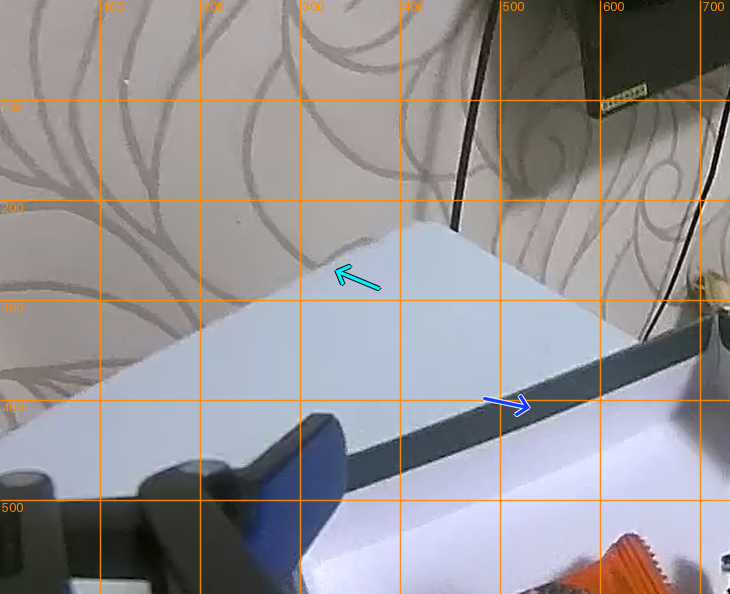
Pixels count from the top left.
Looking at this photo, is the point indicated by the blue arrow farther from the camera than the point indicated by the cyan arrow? Nope
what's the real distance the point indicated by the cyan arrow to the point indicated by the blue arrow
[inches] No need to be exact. approx 7 inches
